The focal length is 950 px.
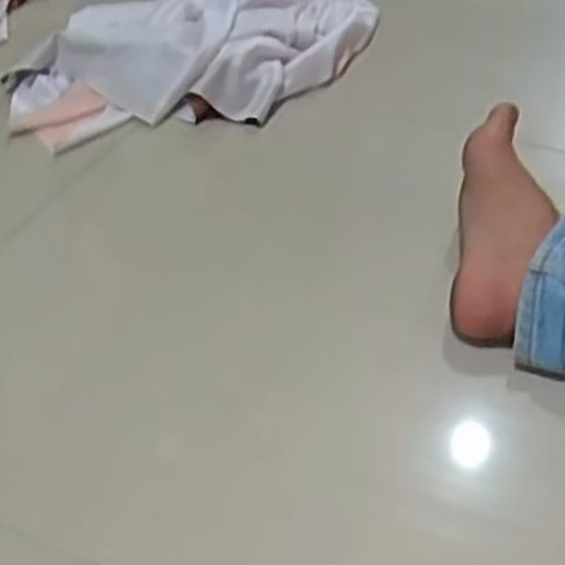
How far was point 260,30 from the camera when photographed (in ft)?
3.485

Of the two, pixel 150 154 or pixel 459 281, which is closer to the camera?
pixel 459 281

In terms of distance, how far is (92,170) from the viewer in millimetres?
952

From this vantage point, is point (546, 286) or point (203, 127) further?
point (203, 127)

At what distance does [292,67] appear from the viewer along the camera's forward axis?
3.446ft

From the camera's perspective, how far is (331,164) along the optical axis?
1.018 m

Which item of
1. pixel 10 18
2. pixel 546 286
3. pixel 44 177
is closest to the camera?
pixel 546 286

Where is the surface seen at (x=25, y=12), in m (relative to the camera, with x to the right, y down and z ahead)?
(-0.352, -0.369, 1.312)

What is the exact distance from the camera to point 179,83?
3.389 feet

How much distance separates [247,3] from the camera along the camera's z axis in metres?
1.137

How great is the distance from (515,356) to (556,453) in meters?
0.080

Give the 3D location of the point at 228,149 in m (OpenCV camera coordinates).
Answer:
(-0.057, -0.139, 1.002)

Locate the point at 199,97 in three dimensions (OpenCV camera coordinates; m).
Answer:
(-0.086, -0.191, 0.991)

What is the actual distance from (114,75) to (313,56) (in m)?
0.222

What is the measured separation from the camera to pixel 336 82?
1.072m

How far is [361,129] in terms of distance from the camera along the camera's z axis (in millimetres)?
1036

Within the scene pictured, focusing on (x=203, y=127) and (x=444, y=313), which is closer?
(x=444, y=313)

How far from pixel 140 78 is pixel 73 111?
85 millimetres

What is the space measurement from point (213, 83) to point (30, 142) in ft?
0.675

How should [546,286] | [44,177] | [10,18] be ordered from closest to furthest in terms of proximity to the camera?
[546,286], [44,177], [10,18]

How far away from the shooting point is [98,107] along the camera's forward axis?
3.364ft

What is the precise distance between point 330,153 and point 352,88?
0.331ft

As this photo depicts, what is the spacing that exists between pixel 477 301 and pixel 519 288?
33 mm
